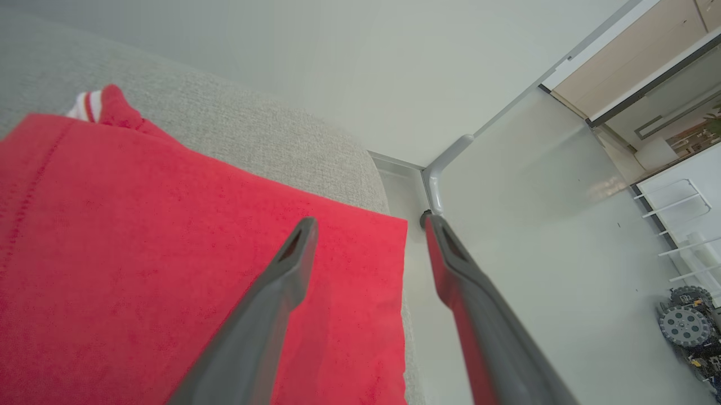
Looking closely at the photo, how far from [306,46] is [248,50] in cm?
10.2

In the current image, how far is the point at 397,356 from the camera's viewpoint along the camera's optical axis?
171 millimetres

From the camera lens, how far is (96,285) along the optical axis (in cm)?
9.9

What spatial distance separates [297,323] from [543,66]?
0.694m

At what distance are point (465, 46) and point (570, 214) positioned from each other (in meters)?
1.593

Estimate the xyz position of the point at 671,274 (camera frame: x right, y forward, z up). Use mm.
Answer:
(2453, 2083, -578)

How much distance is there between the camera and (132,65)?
0.616 feet

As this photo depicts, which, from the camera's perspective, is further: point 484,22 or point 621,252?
point 621,252

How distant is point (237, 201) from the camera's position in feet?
0.471

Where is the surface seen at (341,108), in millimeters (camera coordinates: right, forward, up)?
(-45, 616, 207)

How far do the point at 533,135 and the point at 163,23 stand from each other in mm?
2184

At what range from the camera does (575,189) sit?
1.896 metres

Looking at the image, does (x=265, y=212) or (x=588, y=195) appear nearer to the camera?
(x=265, y=212)

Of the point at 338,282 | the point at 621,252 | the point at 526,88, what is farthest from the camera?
the point at 621,252

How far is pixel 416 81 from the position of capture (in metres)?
0.576

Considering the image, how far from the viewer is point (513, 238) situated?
1230 mm

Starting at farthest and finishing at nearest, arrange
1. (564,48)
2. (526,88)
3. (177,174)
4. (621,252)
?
(621,252), (526,88), (564,48), (177,174)

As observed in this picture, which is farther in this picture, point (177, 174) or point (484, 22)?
point (484, 22)

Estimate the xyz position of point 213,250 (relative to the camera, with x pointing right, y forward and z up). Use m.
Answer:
(-0.069, 0.128, -0.023)

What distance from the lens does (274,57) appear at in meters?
0.499

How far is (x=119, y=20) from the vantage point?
41.5 centimetres

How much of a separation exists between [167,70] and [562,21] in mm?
634

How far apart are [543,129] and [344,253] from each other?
8.314 feet
